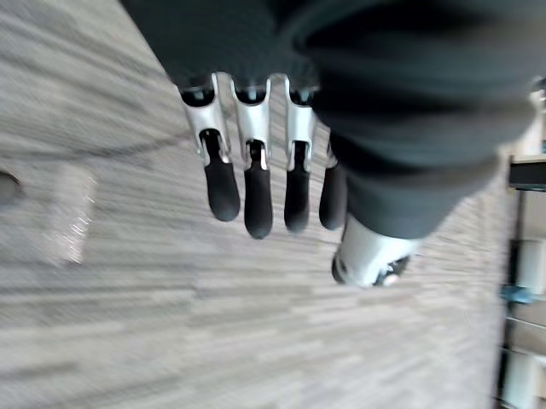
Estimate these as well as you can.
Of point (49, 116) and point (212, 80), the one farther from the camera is point (49, 116).
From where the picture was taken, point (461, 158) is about 118 millimeters away.
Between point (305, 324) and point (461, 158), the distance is 1047 millimeters.
